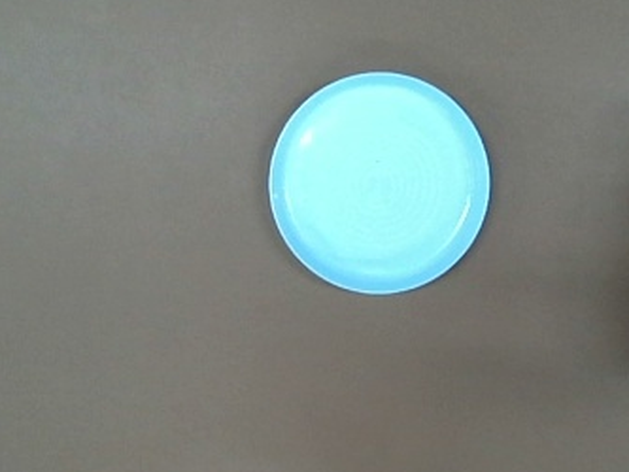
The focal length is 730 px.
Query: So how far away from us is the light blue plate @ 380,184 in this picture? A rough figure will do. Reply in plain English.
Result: The scene depth at the light blue plate @ 380,184 is 627 mm.
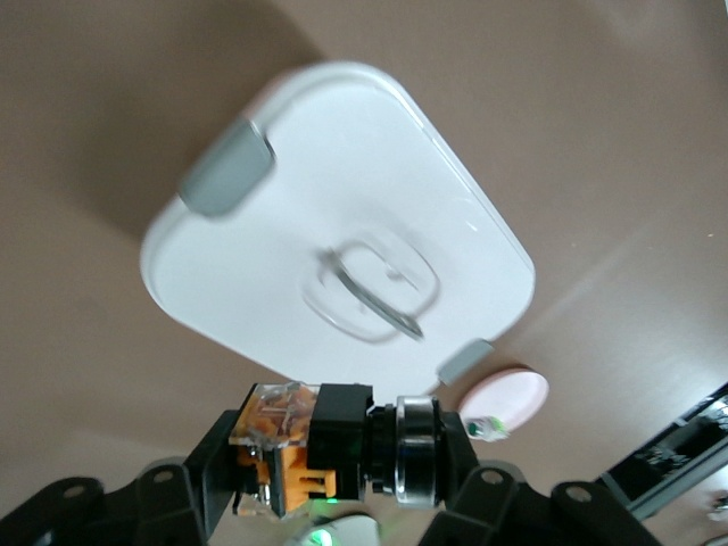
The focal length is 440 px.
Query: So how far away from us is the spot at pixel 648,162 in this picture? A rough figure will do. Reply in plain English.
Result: The scene depth at the spot at pixel 648,162 is 597 mm.
